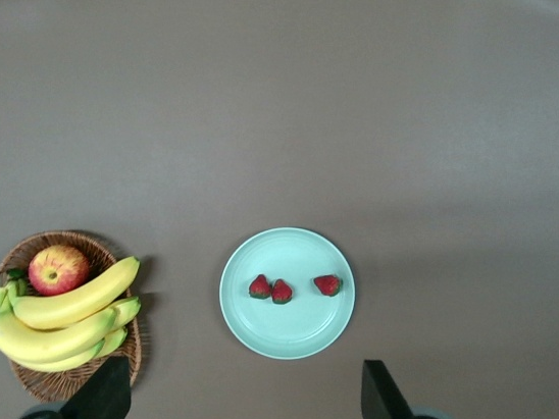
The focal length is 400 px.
Q1. Teleop here, how wide is the pale mint-green plate at (296, 329) so I can set the jaws, in inches?
A1. about 7.9 inches

